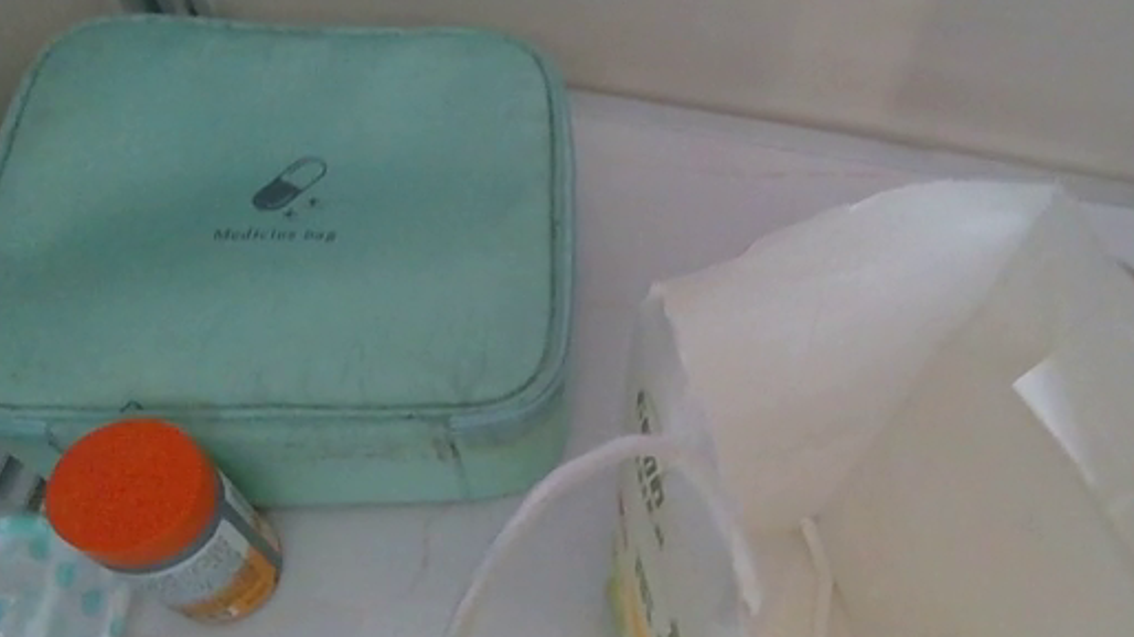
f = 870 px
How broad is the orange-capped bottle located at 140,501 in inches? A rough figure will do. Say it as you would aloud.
Two inches
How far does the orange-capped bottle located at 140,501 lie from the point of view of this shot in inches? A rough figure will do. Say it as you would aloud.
Twelve inches
